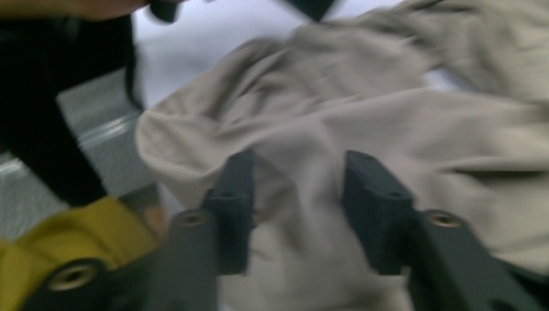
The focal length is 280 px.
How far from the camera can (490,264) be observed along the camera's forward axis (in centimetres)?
5.4

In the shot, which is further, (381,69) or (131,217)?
(131,217)

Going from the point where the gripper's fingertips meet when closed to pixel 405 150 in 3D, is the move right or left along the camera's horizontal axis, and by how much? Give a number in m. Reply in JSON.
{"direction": "right", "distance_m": 0.068}

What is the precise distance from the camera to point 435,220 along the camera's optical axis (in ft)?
0.222

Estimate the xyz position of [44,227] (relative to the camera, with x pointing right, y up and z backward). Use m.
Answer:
(-0.215, -0.068, -0.262)

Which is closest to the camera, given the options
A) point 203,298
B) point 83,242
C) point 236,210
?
point 203,298

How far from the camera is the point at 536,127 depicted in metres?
0.164

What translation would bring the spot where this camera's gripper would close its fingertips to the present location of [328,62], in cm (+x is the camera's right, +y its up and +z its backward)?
(3.2, 7.6, -9.9)

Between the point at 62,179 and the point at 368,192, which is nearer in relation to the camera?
the point at 368,192

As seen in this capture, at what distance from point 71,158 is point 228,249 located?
400 millimetres

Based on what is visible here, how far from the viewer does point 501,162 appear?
0.143m

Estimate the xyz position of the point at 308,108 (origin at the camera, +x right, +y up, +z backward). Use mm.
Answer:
(24, 32, -194)

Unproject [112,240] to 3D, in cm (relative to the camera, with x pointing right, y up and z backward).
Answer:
(-14.1, -7.4, -24.4)

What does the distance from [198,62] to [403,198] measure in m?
0.226

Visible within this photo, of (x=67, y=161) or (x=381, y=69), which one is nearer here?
(x=381, y=69)

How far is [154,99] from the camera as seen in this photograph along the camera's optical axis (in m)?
0.231

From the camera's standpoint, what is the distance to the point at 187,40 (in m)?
0.276

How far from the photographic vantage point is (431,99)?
177 mm

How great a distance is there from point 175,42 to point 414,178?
248mm

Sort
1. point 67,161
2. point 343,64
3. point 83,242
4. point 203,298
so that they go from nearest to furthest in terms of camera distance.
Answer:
point 203,298 → point 343,64 → point 83,242 → point 67,161

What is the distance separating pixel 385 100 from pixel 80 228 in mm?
276

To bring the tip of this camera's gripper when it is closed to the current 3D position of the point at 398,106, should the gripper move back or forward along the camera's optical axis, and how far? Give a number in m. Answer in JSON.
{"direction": "forward", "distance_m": 0.058}

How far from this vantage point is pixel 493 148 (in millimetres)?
156

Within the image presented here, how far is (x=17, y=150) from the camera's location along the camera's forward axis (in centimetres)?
33.0

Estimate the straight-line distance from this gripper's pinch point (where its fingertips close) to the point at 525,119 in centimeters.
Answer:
15.4

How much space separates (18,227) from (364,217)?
1272 mm
